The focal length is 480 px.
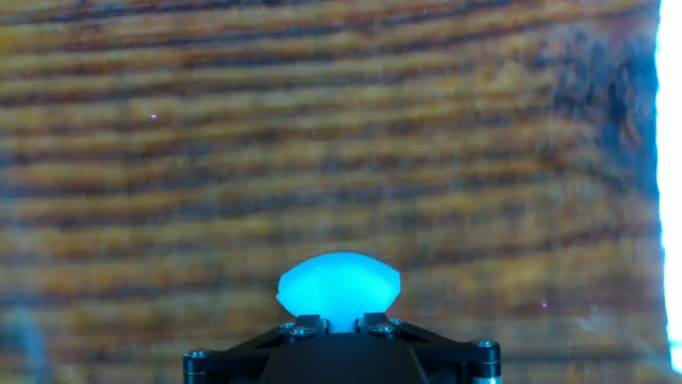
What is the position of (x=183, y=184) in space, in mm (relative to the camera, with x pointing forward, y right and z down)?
(280, -94, -9)

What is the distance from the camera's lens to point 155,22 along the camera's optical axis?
0.272m

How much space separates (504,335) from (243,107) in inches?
7.92

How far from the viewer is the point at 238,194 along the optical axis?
280 millimetres

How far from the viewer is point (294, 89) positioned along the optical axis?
0.274 metres

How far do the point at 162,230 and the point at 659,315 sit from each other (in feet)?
0.962

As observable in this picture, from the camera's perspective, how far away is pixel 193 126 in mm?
277

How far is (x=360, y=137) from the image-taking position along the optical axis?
0.275 metres

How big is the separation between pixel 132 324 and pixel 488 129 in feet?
0.778

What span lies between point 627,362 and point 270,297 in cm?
21.3

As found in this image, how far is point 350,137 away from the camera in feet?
0.904

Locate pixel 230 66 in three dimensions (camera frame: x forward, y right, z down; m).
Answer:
(0.274, -0.065, -0.075)

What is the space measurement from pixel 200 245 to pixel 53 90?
0.400ft

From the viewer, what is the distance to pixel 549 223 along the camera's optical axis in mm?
277

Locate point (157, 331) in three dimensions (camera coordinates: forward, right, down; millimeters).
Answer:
(287, -112, 79)

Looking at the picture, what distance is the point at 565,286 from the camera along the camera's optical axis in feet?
0.918

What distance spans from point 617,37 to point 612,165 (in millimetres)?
71

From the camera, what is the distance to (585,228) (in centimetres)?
27.7
